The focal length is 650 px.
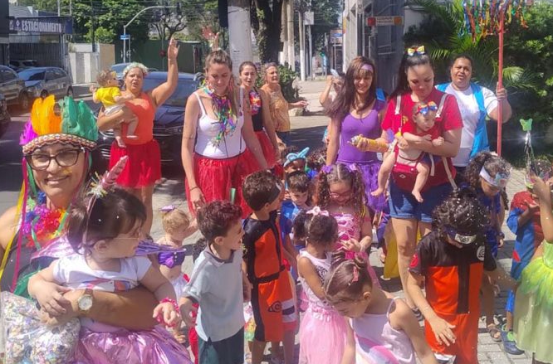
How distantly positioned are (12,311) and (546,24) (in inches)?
410

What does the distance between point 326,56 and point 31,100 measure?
4106 cm

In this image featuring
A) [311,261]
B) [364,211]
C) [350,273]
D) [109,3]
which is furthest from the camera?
[109,3]

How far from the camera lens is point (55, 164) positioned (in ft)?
8.26

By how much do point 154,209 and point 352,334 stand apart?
6063 millimetres

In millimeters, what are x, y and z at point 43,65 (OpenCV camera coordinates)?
(-14762, -7436, 42003)

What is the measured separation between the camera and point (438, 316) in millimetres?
3115

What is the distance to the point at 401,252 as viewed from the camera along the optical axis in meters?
4.32

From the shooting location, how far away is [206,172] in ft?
15.3

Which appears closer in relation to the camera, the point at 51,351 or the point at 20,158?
the point at 51,351

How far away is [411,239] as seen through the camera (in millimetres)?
4395

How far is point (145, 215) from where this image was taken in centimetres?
245

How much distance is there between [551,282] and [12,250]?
241 centimetres

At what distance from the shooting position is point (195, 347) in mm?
3682

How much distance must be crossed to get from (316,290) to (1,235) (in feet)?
5.02

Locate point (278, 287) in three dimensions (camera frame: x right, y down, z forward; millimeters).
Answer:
(13, 598, 3712)

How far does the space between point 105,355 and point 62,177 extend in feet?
2.29

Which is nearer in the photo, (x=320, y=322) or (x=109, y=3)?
(x=320, y=322)

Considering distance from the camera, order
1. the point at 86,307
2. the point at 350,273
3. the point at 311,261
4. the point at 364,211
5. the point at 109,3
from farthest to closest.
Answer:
the point at 109,3 > the point at 364,211 > the point at 311,261 > the point at 350,273 > the point at 86,307

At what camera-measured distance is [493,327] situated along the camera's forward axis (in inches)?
174

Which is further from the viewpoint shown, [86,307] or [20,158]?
[20,158]

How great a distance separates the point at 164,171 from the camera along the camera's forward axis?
35.0ft

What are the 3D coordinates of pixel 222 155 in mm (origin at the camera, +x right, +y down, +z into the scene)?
(-380, -189, 4660)
